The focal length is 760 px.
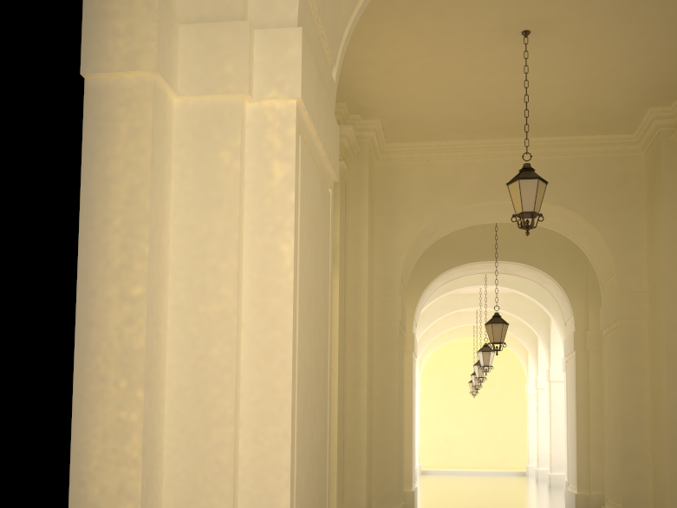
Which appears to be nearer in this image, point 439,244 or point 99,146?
point 99,146

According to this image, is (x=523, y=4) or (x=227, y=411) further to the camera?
(x=523, y=4)

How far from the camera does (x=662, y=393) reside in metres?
11.2

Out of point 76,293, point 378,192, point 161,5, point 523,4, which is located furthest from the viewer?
point 378,192

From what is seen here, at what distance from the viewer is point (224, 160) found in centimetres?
451

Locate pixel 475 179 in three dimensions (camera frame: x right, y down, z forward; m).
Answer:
(2.32, -1.23, 13.18)

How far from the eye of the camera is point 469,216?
13.8m

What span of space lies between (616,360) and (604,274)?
1681 millimetres

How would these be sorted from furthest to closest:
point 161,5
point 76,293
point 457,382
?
point 457,382 → point 161,5 → point 76,293

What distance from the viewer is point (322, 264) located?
5385 millimetres

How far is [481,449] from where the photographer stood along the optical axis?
37453mm

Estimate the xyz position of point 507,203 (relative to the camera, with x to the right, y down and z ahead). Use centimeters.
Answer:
(289, -85, 1322)

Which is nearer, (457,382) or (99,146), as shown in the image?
(99,146)

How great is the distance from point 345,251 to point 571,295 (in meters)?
7.15

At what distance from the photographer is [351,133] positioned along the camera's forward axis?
11.8m

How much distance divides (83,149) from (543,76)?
26.5ft

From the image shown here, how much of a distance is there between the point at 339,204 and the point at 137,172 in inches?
292

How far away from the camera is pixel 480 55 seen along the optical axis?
1042cm

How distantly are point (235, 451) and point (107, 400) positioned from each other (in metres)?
0.73

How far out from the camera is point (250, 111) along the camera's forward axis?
15.3 ft

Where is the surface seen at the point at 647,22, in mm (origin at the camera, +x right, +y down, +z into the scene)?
(3703, -2732, 9568)

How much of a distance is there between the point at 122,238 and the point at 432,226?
31.7 ft

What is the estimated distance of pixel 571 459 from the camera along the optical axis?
16681mm
